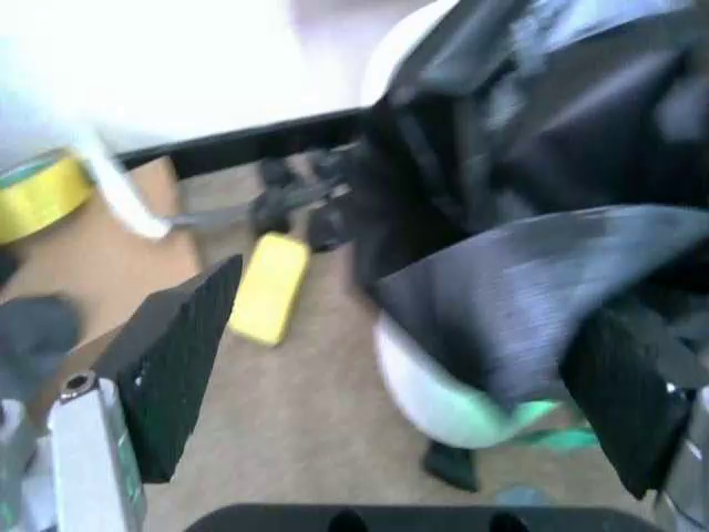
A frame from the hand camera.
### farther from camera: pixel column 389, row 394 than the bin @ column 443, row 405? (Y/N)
Y.

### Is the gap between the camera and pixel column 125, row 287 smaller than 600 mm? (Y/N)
Y.

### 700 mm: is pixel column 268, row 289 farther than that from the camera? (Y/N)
N.

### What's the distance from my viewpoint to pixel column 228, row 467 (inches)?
15.8 in.

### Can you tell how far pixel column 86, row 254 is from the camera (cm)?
44.0 cm.

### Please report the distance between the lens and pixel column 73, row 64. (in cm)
44.2 cm.

